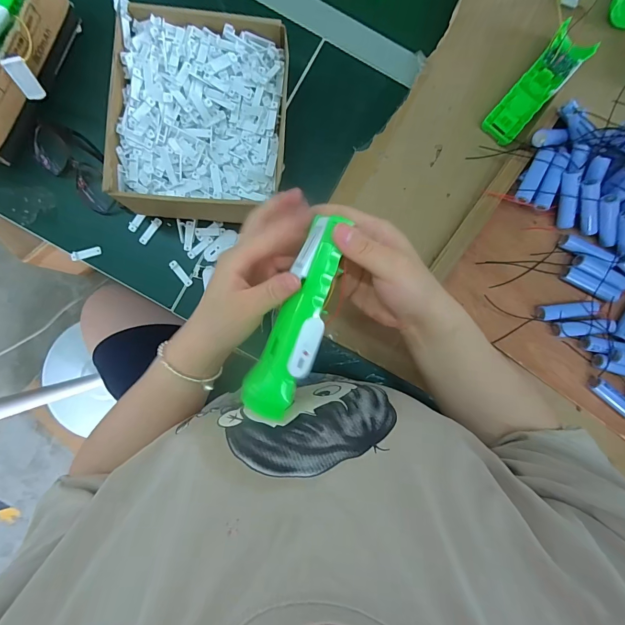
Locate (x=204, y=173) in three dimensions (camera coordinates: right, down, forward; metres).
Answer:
(-0.125, -0.161, 0.408)

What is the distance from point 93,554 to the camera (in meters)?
0.21

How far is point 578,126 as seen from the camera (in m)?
0.40

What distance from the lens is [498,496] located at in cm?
21.5

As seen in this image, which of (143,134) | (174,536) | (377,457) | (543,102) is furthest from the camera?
(543,102)

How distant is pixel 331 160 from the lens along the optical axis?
45.3 cm

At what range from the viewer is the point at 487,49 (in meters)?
0.47

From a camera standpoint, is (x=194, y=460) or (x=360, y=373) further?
(x=360, y=373)

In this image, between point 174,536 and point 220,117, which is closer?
point 174,536

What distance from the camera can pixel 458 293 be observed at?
43.8cm

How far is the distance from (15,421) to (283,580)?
1484mm

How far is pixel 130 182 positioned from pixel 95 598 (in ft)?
1.21

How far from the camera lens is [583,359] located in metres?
0.44

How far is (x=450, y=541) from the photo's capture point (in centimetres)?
18.9

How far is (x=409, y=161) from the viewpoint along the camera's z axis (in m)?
0.45

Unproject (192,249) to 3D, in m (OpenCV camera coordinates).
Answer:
(-0.152, -0.079, 0.445)

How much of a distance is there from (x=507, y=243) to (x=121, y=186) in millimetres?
462

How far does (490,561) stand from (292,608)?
102mm

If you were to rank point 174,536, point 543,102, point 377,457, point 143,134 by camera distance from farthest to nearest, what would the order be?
point 543,102 > point 143,134 > point 377,457 > point 174,536

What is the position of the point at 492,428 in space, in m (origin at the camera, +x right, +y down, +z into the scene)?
(0.169, 0.109, 0.334)

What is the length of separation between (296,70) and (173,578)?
52.0 centimetres

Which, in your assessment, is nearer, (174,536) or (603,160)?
(174,536)
